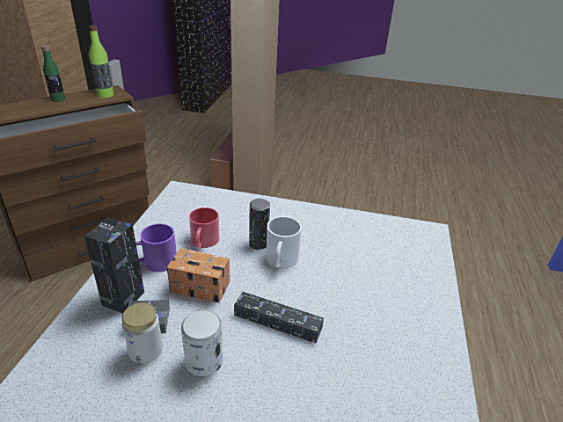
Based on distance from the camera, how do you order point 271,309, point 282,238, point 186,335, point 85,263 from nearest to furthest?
point 186,335 → point 271,309 → point 282,238 → point 85,263

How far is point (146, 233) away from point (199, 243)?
13.1 centimetres

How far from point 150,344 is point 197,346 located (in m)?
0.107

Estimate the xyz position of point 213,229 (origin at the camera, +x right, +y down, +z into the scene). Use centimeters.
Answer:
(-17.6, 4.9, 115.2)

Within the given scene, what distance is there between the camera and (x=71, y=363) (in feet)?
2.843

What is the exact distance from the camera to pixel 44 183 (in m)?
1.894

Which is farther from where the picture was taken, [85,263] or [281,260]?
[85,263]

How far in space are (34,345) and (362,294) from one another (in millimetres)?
714

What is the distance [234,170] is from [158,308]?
1676 millimetres

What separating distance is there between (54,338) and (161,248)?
288 mm

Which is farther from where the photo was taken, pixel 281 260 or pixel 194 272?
pixel 281 260

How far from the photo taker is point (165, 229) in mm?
1109

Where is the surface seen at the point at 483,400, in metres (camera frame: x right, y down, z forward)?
(0.805, 0.756, 1.775)

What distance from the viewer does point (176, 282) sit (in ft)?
3.318

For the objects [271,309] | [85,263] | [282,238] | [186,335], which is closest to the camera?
[186,335]

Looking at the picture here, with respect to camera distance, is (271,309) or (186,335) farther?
(271,309)

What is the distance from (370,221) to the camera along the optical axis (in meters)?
1.307

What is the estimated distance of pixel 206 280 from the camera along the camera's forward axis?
98.3 centimetres

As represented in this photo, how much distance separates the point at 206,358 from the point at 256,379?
110 millimetres

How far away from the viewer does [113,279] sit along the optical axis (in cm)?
91.9

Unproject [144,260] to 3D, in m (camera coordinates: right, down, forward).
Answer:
(-0.335, 0.122, 1.091)

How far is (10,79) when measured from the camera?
2.467 meters

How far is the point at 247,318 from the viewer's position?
3.200 feet
